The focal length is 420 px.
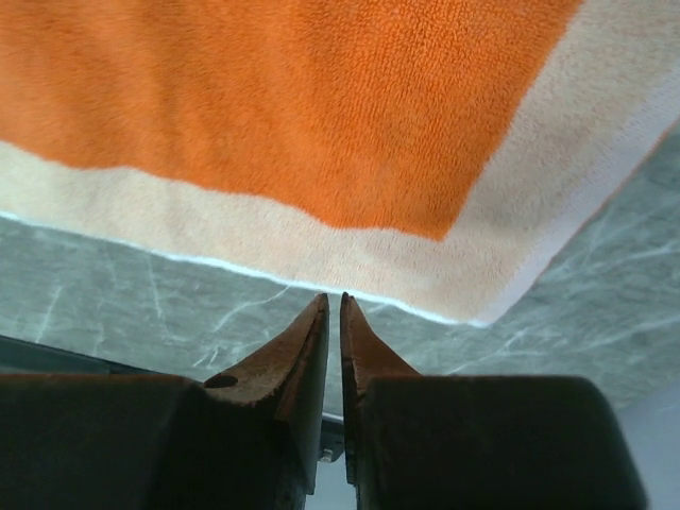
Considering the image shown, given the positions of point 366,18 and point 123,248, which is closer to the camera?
point 366,18

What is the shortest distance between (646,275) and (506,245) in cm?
6.8

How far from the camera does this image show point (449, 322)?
22.6 cm

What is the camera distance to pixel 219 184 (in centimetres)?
17.9

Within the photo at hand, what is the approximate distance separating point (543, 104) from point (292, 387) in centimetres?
12.3

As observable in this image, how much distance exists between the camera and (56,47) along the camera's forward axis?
5.68 inches

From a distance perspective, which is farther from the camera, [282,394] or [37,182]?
[37,182]

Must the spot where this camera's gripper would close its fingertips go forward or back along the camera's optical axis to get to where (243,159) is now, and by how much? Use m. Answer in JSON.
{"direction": "forward", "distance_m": 0.019}

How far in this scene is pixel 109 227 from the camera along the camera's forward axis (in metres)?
0.206

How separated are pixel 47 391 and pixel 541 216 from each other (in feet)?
0.583

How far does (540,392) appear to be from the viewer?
0.109 feet

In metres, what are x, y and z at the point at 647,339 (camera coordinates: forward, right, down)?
(0.224, 0.162, 0.047)

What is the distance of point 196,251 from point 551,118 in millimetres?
168

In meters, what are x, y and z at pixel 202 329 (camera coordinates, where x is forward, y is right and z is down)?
(0.266, -0.093, 0.049)

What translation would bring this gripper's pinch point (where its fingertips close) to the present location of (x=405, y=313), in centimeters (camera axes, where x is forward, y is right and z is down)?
(8.2, 3.7, 1.5)

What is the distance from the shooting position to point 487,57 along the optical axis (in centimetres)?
13.1

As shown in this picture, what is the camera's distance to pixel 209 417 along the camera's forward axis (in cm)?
4.4

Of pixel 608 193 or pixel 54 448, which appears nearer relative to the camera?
pixel 54 448

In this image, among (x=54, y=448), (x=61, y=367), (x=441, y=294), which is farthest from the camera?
(x=61, y=367)

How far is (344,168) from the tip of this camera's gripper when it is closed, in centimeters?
5.3

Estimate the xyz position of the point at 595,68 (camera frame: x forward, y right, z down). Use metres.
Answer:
(0.131, 0.078, -0.059)

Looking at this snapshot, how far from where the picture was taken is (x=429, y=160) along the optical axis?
0.520 feet

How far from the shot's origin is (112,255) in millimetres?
224

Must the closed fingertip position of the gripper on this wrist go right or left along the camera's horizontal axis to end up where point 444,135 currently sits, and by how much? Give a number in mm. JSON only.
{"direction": "right", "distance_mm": 40}

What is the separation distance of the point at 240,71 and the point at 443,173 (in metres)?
0.083

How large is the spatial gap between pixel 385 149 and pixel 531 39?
5.8cm

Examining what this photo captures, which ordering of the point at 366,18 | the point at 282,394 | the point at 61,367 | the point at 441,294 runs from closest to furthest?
1. the point at 282,394
2. the point at 366,18
3. the point at 441,294
4. the point at 61,367
